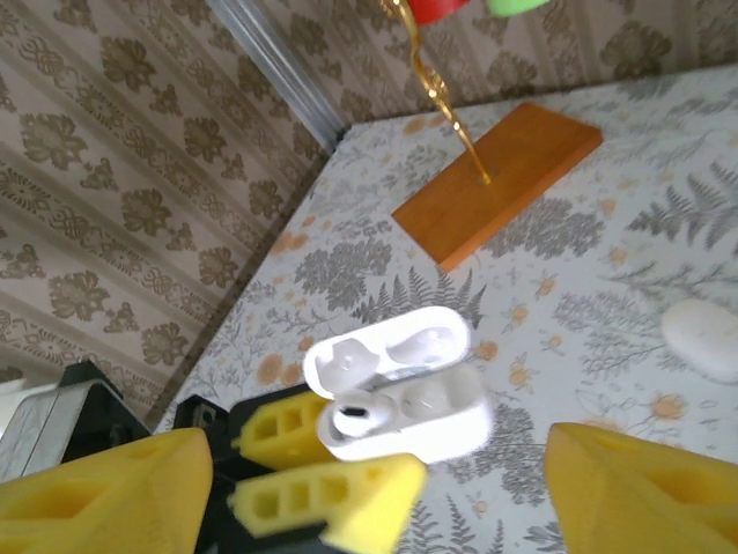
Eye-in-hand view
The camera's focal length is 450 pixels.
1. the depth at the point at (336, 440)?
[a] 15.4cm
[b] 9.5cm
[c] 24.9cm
a
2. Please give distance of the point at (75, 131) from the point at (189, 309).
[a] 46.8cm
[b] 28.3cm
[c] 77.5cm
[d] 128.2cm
b
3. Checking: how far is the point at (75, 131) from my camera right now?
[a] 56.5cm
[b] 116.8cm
a
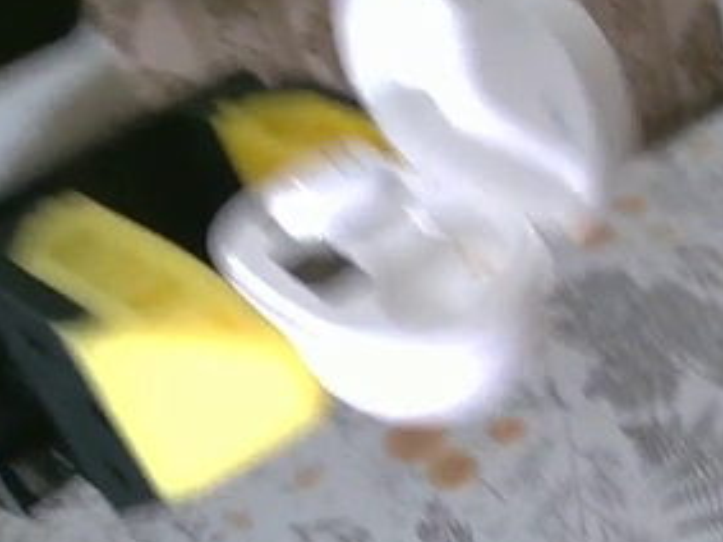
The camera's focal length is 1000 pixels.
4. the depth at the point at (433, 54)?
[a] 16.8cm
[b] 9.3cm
a
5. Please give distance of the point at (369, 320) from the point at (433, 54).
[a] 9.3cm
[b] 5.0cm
b
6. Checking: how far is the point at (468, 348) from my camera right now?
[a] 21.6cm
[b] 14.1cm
b
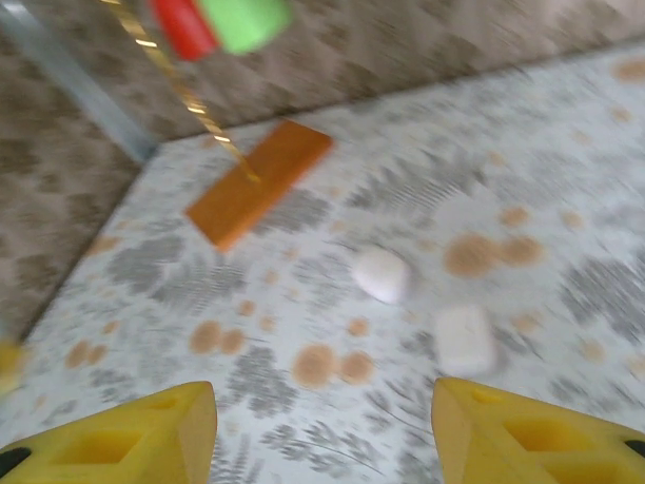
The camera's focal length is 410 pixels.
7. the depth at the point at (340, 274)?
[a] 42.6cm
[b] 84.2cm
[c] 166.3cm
a
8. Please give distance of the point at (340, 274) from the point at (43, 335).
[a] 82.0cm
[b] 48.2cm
b
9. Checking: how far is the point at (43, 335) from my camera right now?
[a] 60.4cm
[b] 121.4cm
a
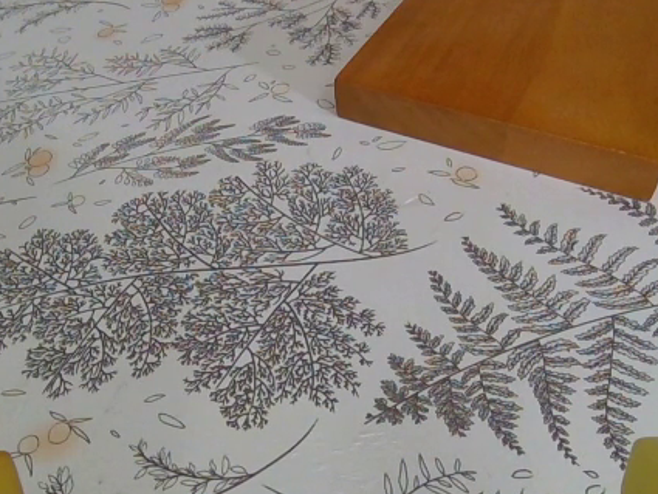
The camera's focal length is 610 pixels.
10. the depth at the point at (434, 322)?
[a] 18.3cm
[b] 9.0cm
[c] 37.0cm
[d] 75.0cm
a
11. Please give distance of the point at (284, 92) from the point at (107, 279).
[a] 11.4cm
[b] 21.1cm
a
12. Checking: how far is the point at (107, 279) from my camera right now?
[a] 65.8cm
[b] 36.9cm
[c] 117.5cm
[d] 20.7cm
d
